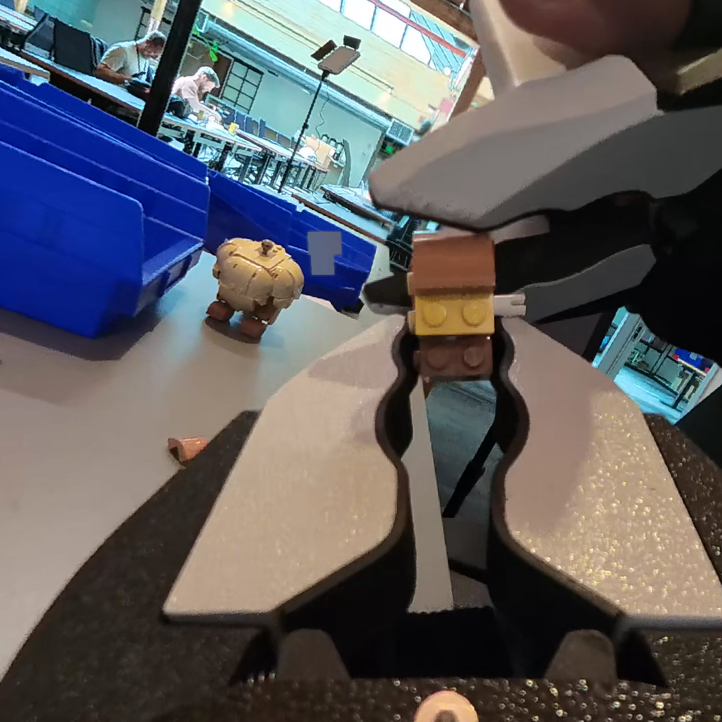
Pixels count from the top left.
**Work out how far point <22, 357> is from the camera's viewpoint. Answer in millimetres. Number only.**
345

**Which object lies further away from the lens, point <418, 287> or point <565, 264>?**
point <565, 264>

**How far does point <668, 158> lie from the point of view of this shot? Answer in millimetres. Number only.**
106

